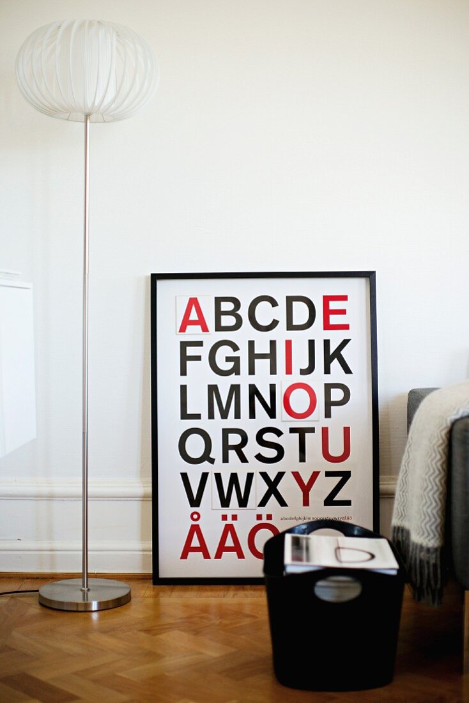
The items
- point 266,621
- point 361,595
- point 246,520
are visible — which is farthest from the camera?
point 246,520

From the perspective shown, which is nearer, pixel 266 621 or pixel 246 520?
pixel 266 621

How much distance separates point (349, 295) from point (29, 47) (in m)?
1.31

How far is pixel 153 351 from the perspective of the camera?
100.0 inches

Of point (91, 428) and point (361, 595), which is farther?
point (91, 428)

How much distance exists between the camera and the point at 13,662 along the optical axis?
1.85 metres

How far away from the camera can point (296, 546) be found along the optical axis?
183 centimetres

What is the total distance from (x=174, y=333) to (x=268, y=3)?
3.94 feet

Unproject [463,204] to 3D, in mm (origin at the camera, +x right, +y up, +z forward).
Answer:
(801, 513, 2553)

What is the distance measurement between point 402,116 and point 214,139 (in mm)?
660

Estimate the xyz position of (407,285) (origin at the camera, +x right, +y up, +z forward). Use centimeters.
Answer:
(61, 23, 256)

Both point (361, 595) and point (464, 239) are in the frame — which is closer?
point (361, 595)

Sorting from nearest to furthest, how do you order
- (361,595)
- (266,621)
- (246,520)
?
1. (361,595)
2. (266,621)
3. (246,520)

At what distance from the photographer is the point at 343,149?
8.36 ft

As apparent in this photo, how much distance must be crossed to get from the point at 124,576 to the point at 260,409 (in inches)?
30.0

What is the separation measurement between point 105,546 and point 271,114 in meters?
1.63

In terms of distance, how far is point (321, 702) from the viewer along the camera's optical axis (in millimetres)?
1645

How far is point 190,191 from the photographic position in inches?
101

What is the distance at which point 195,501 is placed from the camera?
2.53 m

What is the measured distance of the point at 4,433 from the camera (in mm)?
2047

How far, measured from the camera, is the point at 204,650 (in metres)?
1.92

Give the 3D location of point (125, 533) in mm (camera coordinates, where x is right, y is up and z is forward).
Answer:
(-386, -647, 2588)

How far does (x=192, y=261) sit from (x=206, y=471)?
0.74 meters
